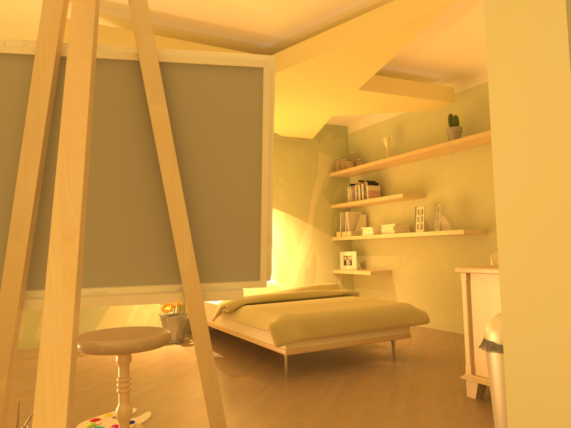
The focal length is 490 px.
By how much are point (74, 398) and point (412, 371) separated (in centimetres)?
215

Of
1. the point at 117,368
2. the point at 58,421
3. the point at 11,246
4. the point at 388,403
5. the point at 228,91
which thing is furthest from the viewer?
the point at 117,368

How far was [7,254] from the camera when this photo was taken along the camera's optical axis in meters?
1.32

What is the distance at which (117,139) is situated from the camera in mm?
1423

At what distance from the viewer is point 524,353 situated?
6.11ft

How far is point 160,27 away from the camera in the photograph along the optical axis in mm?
3418

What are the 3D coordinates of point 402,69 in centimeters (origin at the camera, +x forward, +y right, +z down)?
(437, 103, -128)

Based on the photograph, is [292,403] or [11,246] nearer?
[11,246]

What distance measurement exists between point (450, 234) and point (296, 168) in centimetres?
214

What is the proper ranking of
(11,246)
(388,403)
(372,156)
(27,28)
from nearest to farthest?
1. (11,246)
2. (388,403)
3. (27,28)
4. (372,156)

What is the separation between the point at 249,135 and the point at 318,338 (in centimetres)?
205

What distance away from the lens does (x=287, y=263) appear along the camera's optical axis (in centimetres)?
581

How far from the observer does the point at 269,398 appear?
2.83 m

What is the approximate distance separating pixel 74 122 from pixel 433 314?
4616mm

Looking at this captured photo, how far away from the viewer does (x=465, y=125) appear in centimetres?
466

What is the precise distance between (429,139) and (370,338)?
8.09 ft

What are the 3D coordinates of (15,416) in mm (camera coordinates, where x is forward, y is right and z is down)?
(2630, -1434, 1078)

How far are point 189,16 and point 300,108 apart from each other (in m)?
1.60

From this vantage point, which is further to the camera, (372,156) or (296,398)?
(372,156)

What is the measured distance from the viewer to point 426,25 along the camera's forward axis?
294 cm

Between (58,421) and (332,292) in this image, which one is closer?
(58,421)

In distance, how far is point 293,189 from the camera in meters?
5.92

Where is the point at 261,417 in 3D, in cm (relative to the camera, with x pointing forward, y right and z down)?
(251, -12, 103)
